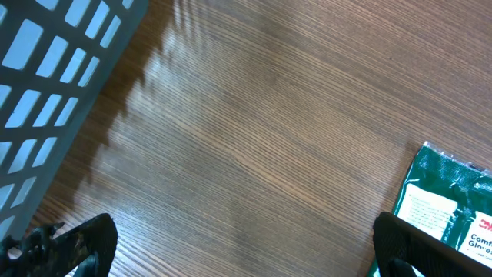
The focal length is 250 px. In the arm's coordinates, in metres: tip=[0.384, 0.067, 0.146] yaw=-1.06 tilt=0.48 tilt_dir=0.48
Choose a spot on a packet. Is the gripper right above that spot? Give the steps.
Packet: pixel (443, 204)
Going straight down, the gripper lands at: (243, 175)
Error right in the image ≈ 0.201 m
Error up in the image ≈ -0.026 m
Image right, in the arm's axes = (cos(yaw), sin(yaw)) = (cos(-1.06), sin(-1.06)) = (0.489, -0.872)
Image up, in the arm's axes = (-sin(yaw), cos(yaw)) = (0.872, 0.489)
Move = error right × image right + error up × image up = 0.201 × (0.489, -0.872) + (-0.026) × (0.872, 0.489) = (0.076, -0.188) m
Goal = tip + move = (0.384, 0.067) + (0.076, -0.188) = (0.460, -0.121) m
Distance to move = √(0.076² + (-0.188)²) = 0.203 m
Lined up (within 0.02 m)? 0.203 ≥ 0.02, so no
